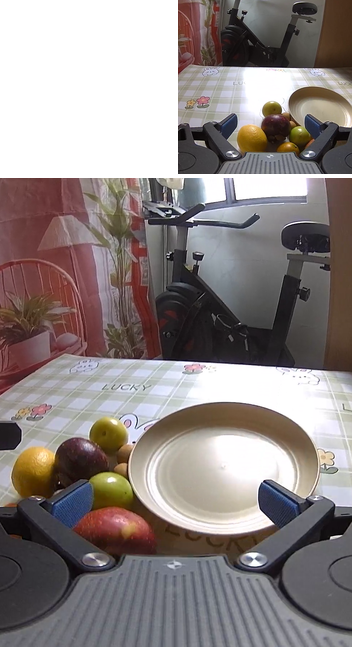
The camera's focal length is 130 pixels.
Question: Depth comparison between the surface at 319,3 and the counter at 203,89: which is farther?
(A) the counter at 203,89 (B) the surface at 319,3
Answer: (B)

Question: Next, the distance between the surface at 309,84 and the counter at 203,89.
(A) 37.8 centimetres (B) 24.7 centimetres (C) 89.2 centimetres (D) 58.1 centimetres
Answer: (A)

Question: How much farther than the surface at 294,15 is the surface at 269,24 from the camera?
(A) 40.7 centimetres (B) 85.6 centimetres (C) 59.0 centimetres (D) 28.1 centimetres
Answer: (A)

